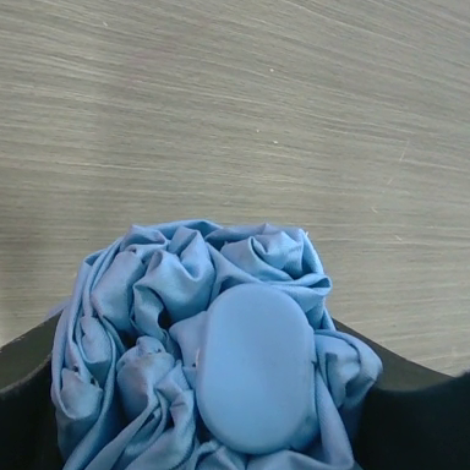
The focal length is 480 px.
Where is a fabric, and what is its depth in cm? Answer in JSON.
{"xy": [145, 462], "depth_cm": 7.4}
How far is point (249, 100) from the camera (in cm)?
41.8
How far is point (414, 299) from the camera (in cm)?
53.5
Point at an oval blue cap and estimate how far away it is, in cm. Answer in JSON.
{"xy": [256, 359], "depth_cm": 8.0}
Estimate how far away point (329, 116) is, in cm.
46.6
